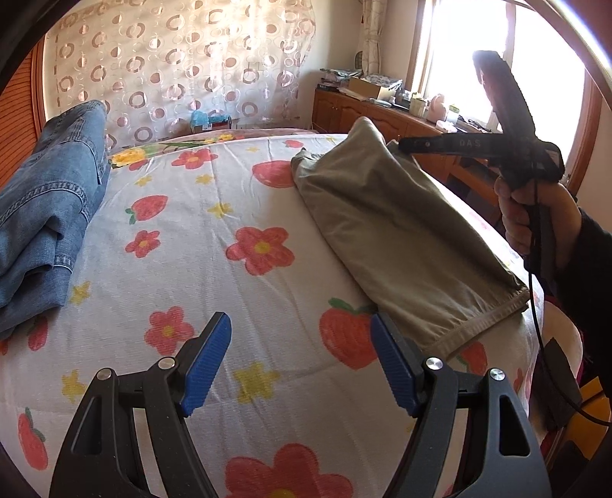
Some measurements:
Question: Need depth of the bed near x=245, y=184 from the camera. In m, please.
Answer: 0.242 meters from the camera.

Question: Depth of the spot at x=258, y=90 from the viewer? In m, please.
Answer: About 1.488 meters from the camera.

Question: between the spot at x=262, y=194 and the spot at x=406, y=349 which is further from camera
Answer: That's the spot at x=262, y=194.

